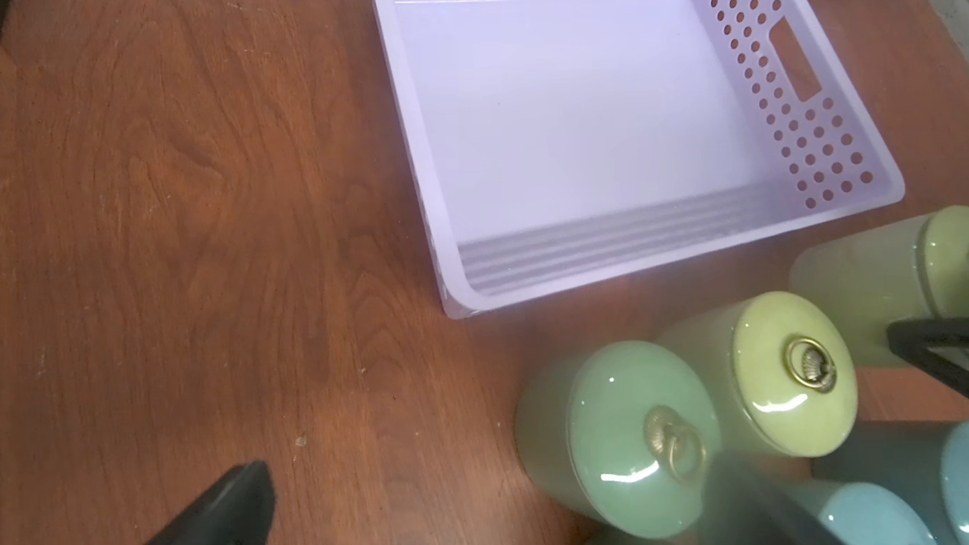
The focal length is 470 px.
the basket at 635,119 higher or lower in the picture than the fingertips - higher
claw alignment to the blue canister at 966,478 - right 25.2 cm / down 14.5 cm
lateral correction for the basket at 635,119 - right
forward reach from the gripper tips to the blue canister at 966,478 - 9.9 cm
